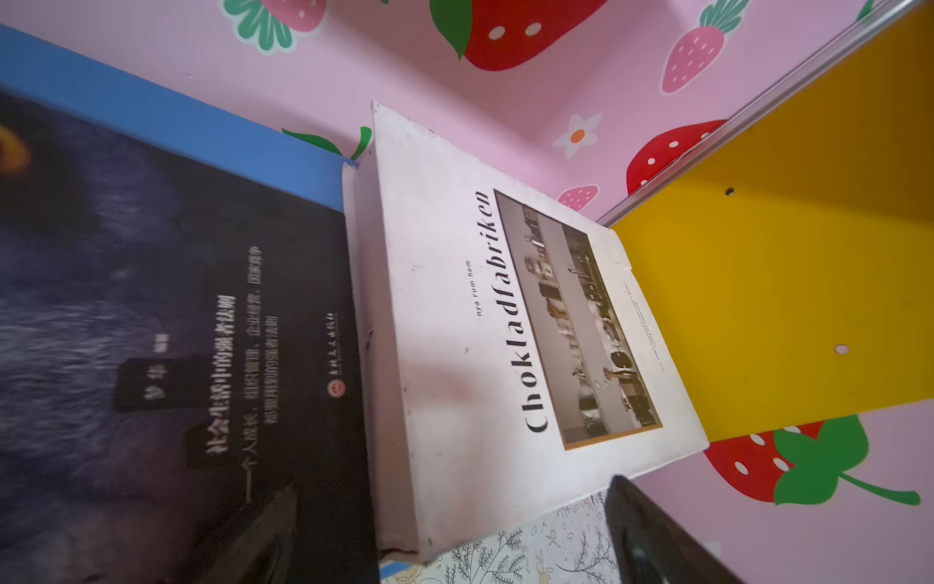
If a robot correctly reported which side of the white book seen at 480,329 the black book seen at 176,303 is on, what did it report, left or right? left
From the camera's perspective, is 'to the left of the black book seen at 176,303' a wrong description of where the white book seen at 480,329 is? yes
